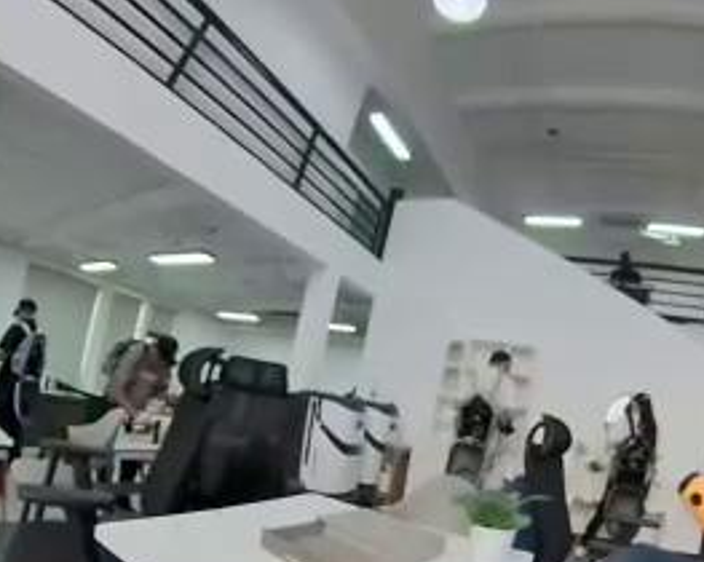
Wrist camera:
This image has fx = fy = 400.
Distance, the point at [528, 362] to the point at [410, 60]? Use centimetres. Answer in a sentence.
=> Between the point at [528, 362] and the point at [410, 60], the distance is 438.7 centimetres.
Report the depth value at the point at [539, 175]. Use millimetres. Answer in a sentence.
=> The z-distance from the camera to the point at [539, 175] is 7277 millimetres.
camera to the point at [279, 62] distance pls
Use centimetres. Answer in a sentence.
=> The point at [279, 62] appears at a camera distance of 406.0 centimetres.
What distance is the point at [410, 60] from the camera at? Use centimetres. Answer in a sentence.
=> Measured from the camera, the point at [410, 60] is 550.7 centimetres away.
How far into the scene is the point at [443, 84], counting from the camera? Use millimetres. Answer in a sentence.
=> Measured from the camera, the point at [443, 84] is 6274 millimetres away.
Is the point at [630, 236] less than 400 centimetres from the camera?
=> No
